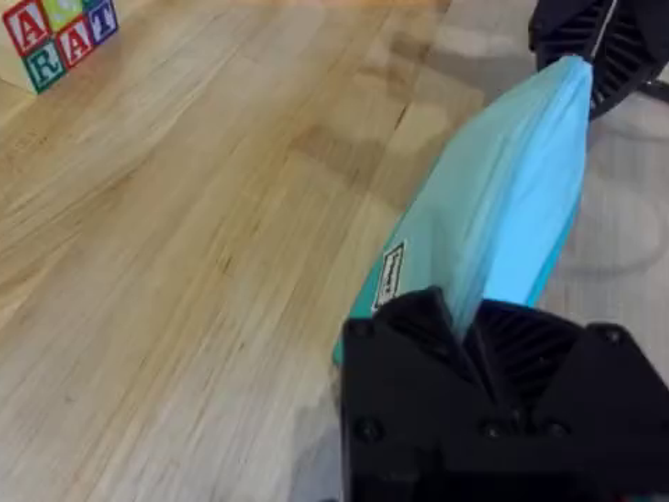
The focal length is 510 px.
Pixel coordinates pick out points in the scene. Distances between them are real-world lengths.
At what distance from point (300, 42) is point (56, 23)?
0.565ft

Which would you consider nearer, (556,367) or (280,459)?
(556,367)

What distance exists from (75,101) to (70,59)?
36 millimetres

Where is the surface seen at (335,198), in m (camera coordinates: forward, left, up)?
(0.322, 0.000, 0.033)

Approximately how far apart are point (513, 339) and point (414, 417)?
0.158ft

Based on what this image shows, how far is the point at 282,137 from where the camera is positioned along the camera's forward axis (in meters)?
0.35

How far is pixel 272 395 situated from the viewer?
24.8 centimetres

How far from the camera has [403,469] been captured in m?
0.10

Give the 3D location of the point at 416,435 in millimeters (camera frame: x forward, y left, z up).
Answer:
(104, -17, -38)

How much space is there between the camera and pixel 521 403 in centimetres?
11.9

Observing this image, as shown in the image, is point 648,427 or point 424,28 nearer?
point 648,427

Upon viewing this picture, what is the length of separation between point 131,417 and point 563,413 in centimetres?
19.7

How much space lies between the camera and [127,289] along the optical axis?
272mm

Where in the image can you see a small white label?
(389, 272)

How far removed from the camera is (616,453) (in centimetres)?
9.0

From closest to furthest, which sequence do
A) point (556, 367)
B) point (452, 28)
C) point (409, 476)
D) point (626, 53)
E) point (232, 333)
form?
point (409, 476) → point (556, 367) → point (232, 333) → point (626, 53) → point (452, 28)

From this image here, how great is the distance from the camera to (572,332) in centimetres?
13.8

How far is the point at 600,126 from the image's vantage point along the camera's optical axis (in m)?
0.39
